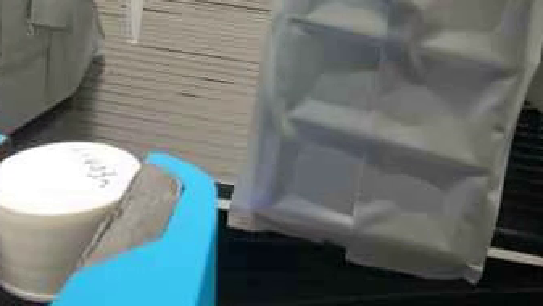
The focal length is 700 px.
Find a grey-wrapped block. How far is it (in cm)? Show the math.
Location: (406, 31)
Opposite edges: (274, 7), (530, 77)
Span in the image = √((530 − 274)² + (77 − 7)²) = 265 px
True span ≈ 8.5 cm
Depth = focal length × true span ÷ span in the image = 700 × 8.5 ÷ 265 = 22.5 cm
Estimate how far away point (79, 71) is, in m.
0.364
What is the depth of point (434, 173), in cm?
24.1
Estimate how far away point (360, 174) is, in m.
0.248
